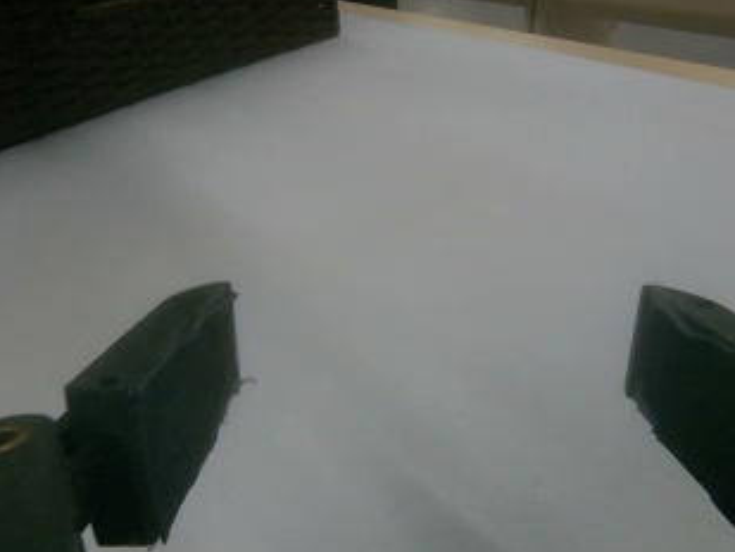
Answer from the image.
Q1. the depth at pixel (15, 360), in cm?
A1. 21cm.

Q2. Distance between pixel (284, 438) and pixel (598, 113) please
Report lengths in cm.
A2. 29cm.

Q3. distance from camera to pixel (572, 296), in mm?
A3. 204mm.

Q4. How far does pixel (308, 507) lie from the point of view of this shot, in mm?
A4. 148mm.

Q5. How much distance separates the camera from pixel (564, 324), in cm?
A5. 19cm.

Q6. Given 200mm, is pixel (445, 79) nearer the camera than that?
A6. Nope.

